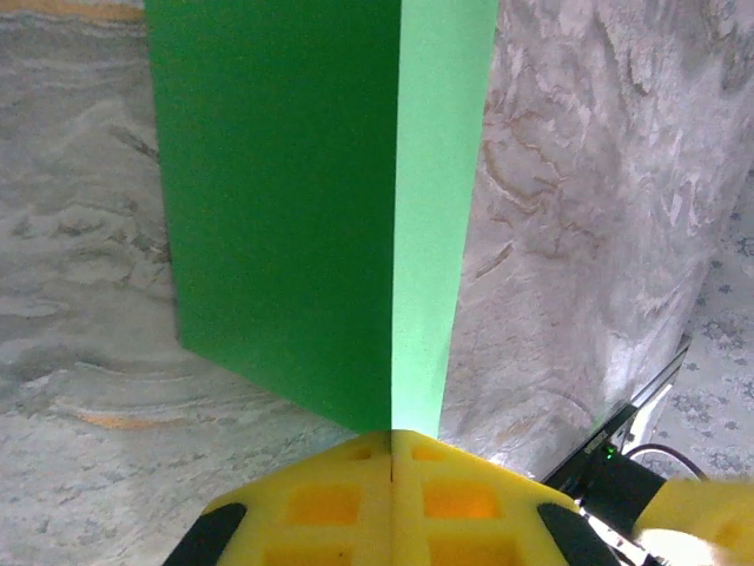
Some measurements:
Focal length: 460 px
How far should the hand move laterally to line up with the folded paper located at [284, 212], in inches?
left 0.7
